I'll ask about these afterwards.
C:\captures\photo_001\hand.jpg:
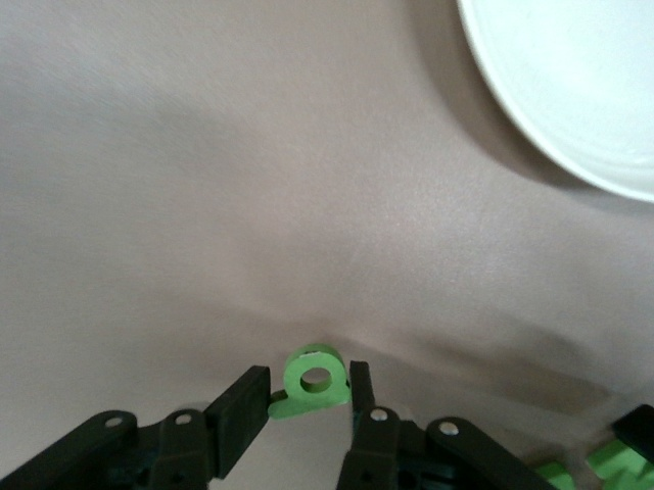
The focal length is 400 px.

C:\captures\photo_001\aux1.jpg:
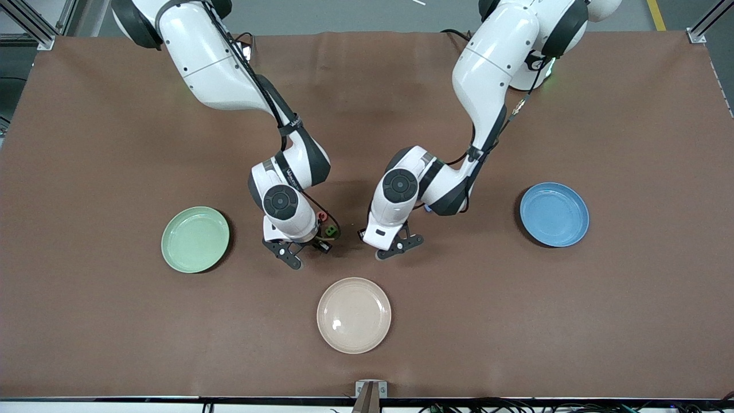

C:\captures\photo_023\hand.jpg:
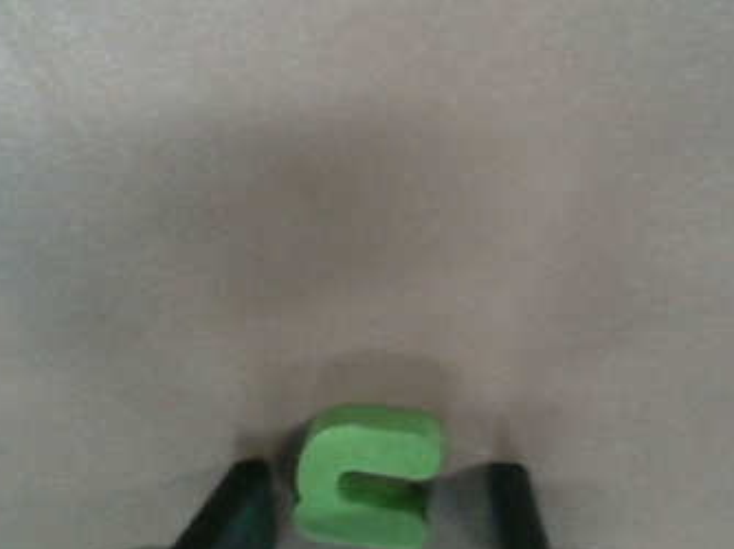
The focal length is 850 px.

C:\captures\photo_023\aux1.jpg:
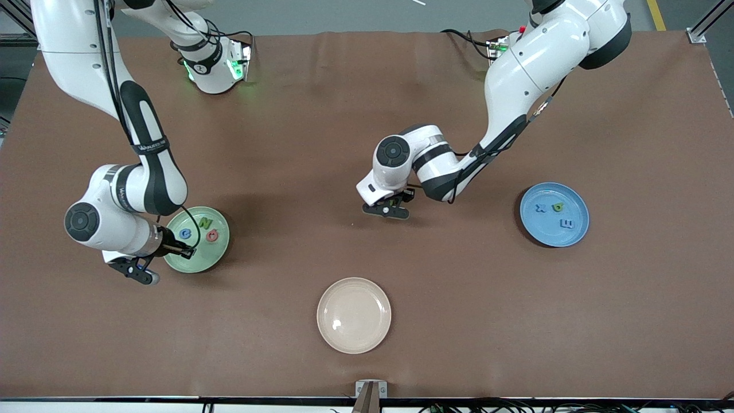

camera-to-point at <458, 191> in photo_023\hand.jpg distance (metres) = 0.140
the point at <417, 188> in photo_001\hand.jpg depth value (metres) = 0.168
